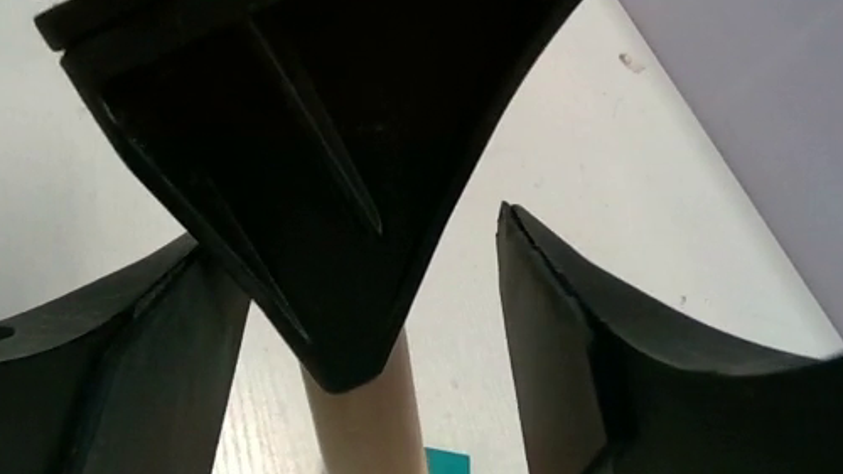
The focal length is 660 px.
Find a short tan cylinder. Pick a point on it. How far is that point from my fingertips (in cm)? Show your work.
Where the fingertips would meet: pixel (375, 220), depth ≈ 14.9 cm
Short tan cylinder: pixel (366, 424), depth ≈ 14.1 cm
Ahead = object depth - fingertip depth = 14.1 - 14.9 = -0.8 cm
Right of the fingertips ≈ -0.2 cm
Down from the fingertips ≈ 4.3 cm
Straight-line distance = √(ahead² + right² + down²) = √((-0.8)² + (-0.2)² + 4.3²) = 4.4 cm
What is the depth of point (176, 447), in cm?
10.4
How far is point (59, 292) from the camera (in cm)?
30.7
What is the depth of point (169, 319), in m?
0.10
